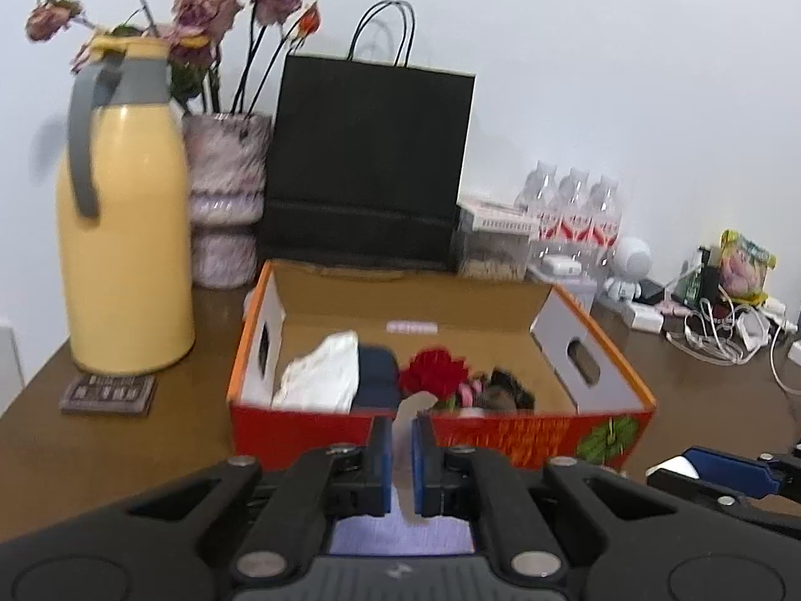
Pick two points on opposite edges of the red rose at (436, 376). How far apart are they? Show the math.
Real size ~ 4.5 cm
Opposite edges: (412, 358), (455, 391)
Apparent size = sqrt((455 - 412)**2 + (391 - 358)**2) = 54 px
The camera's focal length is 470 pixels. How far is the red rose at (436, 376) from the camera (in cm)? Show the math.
Depth = focal length * real size / apparent size = 470 * 4.5 / 54 = 39.2 cm
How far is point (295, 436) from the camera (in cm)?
29.1
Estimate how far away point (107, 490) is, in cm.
26.5
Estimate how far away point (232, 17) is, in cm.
42.0
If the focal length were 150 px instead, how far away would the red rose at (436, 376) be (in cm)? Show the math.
Depth = focal length * real size / apparent size = 150 * 4.5 / 54 = 12.5 cm
